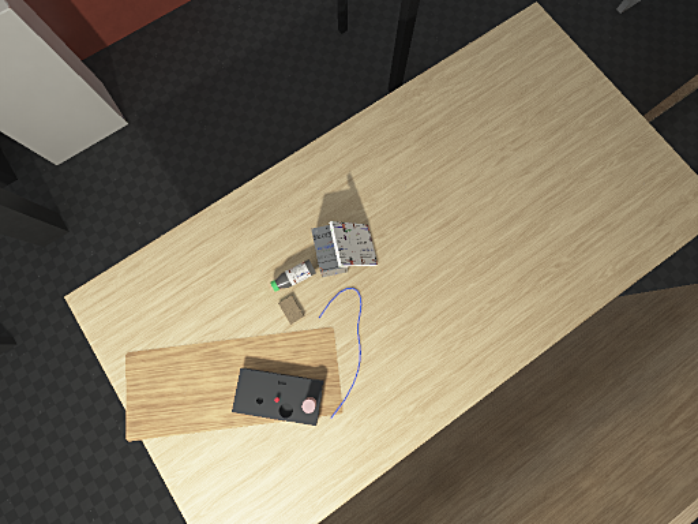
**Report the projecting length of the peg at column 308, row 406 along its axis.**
1.6 in.

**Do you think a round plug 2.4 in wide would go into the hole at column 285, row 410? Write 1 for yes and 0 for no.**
0

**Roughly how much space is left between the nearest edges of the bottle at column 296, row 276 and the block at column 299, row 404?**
8.0 in.

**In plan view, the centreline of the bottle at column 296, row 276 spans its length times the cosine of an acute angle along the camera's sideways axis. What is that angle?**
28°.

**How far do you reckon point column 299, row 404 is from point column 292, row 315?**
8.7 in.

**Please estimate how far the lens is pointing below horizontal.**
78°.

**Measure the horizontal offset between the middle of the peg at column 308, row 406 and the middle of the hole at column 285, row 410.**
2.5 in.

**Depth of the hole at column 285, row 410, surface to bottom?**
0.6 in.

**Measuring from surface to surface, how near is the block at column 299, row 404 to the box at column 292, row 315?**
5.0 in.

